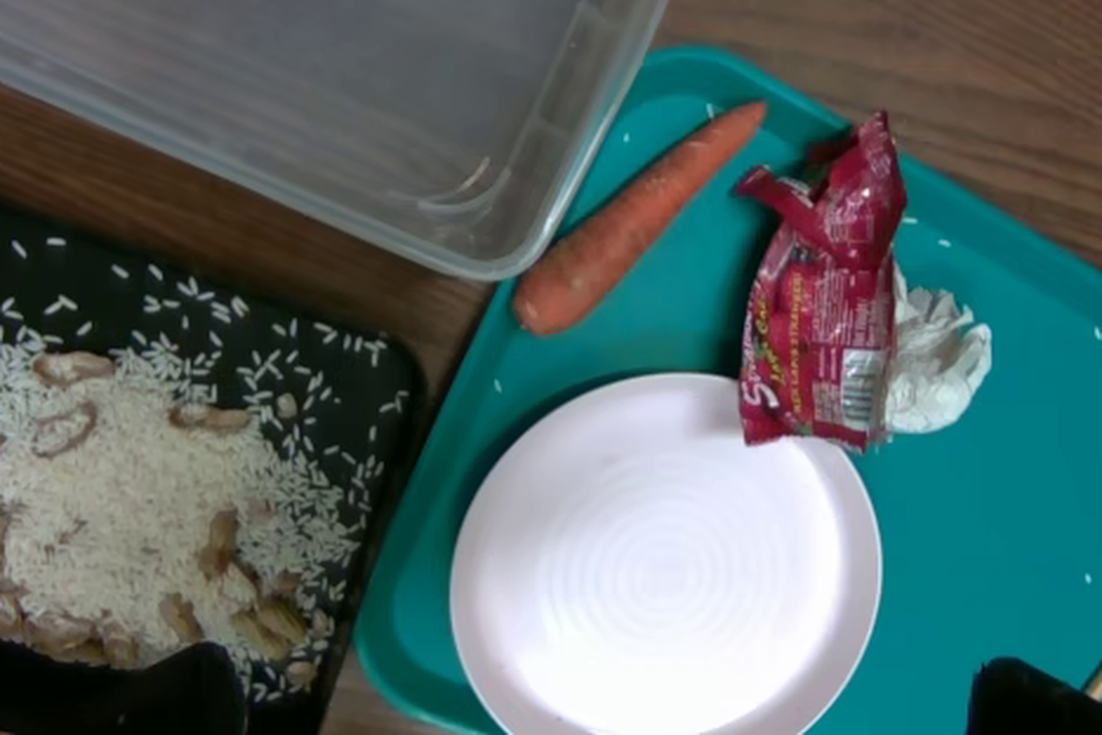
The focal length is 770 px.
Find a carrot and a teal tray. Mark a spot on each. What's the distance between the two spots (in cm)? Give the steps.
Carrot: at (587, 262), depth ≈ 29.2 cm
Teal tray: at (1046, 500), depth ≈ 36.9 cm
Gap across the image ≈ 24.3 cm
Depth gap = 36.9 - 29.2 = 7.7 cm
Distance = sqrt(gap across the image^2 + depth gap^2) = sqrt(24.3^2 + 7.7^2) = 25.5 cm
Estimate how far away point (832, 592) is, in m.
0.346
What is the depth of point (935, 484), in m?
0.360
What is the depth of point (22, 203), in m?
0.291
